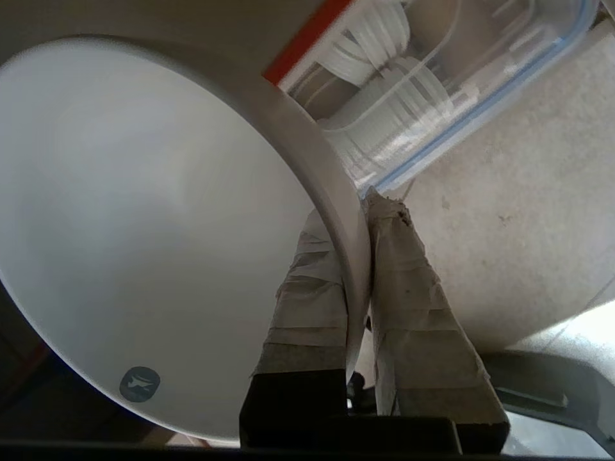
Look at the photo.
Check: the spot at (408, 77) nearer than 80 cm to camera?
Yes.
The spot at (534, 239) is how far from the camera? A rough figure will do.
Roughly 64 cm.
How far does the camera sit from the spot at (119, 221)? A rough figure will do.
Roughly 13 cm.
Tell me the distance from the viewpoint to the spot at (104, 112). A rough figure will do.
Roughly 11 cm.
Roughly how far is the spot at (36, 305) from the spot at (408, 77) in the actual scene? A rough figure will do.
Roughly 35 cm.
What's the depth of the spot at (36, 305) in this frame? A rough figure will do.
Roughly 12 cm.
